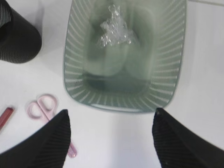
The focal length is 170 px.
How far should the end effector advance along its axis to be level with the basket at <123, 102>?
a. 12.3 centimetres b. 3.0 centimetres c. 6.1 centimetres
a.
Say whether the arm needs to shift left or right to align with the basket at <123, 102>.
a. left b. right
b.
